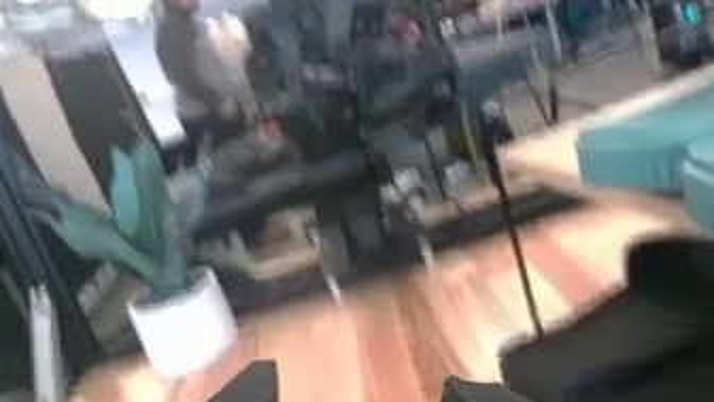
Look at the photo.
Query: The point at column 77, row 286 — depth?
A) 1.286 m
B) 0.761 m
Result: B
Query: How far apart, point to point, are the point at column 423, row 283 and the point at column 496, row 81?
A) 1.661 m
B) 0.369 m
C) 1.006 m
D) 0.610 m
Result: D
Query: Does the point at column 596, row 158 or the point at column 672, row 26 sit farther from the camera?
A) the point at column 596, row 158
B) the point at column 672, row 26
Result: B
